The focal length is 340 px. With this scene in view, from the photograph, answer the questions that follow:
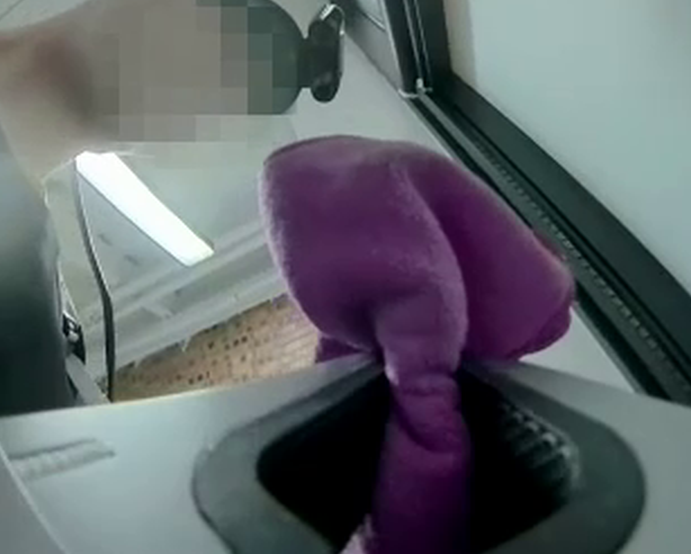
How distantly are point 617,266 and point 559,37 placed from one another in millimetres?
274

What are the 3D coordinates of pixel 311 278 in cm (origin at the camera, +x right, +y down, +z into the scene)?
(-1.0, 0.0, 10.6)

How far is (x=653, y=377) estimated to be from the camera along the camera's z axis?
272 mm

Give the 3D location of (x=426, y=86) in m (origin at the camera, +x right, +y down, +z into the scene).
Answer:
(0.146, -0.363, 0.569)

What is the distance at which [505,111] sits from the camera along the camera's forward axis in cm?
45.1

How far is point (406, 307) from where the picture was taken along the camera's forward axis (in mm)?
98

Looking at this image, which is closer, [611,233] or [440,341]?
[440,341]

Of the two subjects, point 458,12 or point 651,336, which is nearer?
point 651,336

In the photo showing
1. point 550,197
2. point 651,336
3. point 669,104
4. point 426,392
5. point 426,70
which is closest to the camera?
point 426,392

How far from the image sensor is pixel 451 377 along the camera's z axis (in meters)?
0.097

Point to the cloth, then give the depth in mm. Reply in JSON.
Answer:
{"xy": [406, 271], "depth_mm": 97}

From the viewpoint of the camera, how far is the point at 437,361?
95 mm

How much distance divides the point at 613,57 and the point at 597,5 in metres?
0.053

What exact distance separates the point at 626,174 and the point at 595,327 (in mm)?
184

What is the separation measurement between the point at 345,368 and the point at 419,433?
28mm

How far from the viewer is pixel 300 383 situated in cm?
9.1

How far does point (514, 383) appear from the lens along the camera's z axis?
81 millimetres

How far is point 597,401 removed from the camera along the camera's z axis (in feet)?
0.214
